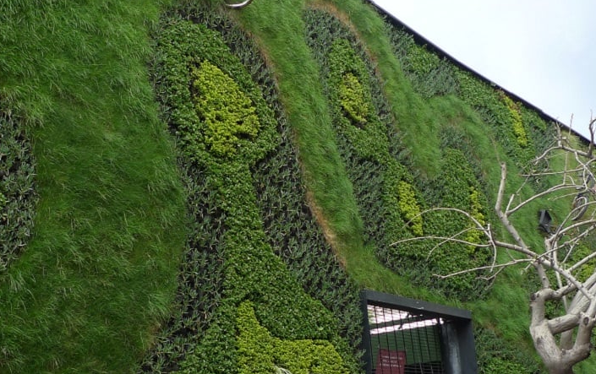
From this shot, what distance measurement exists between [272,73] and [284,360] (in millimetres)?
4022

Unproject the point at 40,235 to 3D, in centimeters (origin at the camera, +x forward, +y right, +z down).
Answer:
(672, -244, 45)

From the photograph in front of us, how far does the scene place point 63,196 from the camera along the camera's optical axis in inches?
277

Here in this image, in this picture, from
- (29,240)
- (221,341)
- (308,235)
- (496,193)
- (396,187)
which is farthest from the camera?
(496,193)

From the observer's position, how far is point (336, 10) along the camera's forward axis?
12.2 m

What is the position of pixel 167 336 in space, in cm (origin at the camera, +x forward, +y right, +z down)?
(753, -137, 158)

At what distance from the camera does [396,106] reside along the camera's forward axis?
1256 centimetres

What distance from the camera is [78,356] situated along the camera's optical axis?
6659 mm

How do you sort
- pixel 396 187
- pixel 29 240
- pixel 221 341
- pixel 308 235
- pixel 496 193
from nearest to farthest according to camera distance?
pixel 29 240 → pixel 221 341 → pixel 308 235 → pixel 396 187 → pixel 496 193

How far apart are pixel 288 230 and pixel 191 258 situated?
5.83ft

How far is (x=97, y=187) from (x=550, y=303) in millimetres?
10597

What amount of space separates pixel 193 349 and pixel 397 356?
443 centimetres

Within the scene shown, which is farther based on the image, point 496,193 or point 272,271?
point 496,193

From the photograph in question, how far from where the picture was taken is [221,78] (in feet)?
30.8

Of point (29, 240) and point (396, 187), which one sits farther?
point (396, 187)

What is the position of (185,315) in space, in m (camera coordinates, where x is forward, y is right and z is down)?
(7.82, -1.23, 1.40)

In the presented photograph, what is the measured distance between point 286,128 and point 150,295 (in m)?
3.53

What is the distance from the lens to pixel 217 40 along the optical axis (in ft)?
31.5

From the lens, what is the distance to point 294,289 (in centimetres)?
919

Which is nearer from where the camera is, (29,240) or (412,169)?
(29,240)

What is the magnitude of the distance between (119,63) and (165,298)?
2650mm

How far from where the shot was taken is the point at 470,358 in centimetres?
1208

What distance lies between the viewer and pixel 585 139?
19592 millimetres
